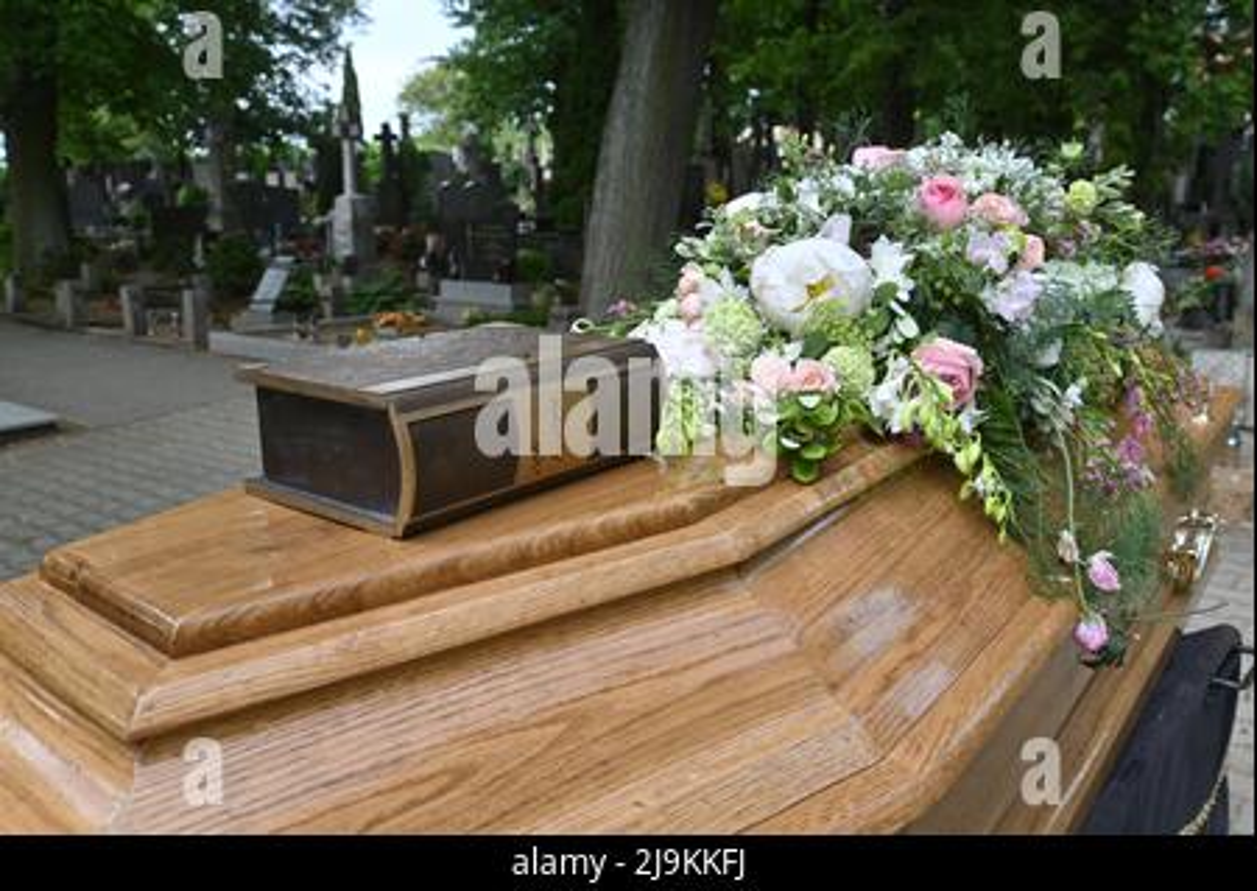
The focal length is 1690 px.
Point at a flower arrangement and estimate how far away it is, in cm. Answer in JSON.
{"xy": [945, 342], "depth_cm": 162.2}
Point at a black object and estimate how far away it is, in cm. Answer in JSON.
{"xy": [431, 423], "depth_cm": 131.8}
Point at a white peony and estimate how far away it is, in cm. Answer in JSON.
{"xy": [808, 280], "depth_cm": 159.4}
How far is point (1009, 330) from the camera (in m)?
1.724
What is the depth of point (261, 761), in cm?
120.5
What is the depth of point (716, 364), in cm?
158.1
